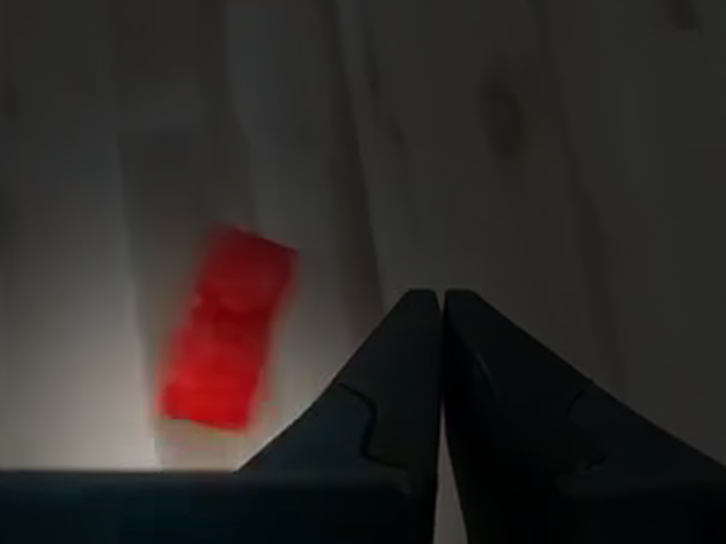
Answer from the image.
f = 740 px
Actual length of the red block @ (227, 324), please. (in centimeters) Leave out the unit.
6.5

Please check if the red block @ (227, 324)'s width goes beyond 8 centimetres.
No

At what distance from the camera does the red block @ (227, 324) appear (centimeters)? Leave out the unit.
24.4

